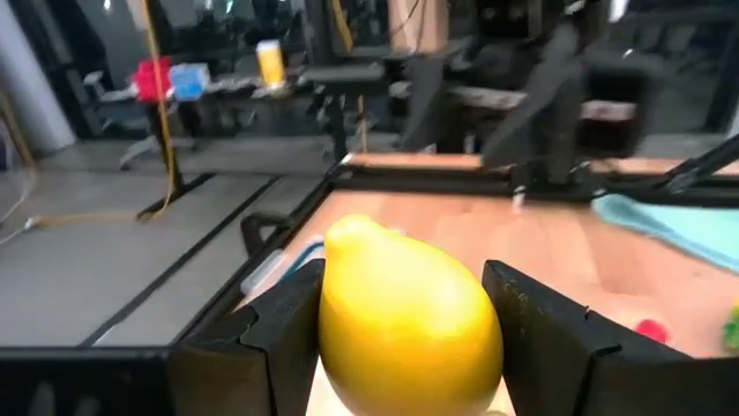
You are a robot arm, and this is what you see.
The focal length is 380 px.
At what distance from the camera does point (46, 176) appear? Report lengths in inches.
136.3 in

Point (698, 302) is less than 6 in from camera, true? Yes or no?
no

Say whether point (326, 88) is located less than 26 in from the camera that shot this. Yes or no?
no

Tell me the distance from the camera to point (62, 69). Report lengths in inches.
144.4 in

Estimate the distance between the camera and point (170, 145). Report lengths in inches.
96.1 in

Need depth of point (522, 394) from the camera. Report lengths in inches.
3.3 in

